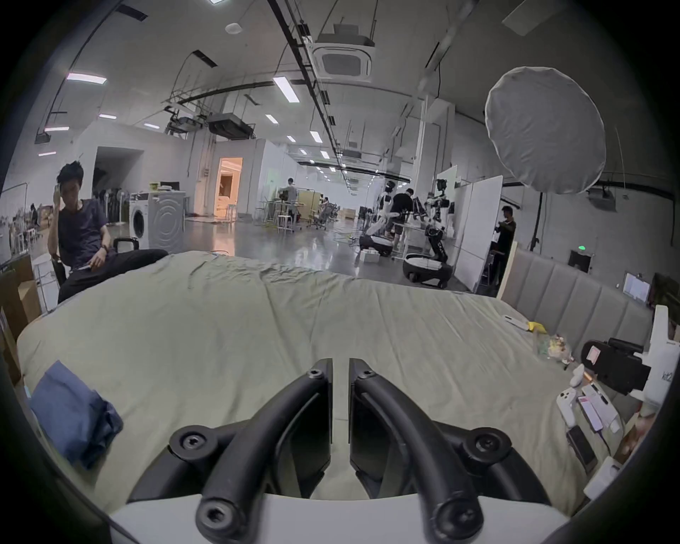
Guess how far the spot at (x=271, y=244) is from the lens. 3.82 m.
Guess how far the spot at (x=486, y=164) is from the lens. 5.74 m.
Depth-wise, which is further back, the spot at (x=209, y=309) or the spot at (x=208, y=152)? The spot at (x=208, y=152).
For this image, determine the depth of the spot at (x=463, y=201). 3.22 m.
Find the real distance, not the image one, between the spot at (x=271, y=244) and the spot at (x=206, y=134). 5.66 m.
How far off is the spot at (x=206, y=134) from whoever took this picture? 5.00 m.
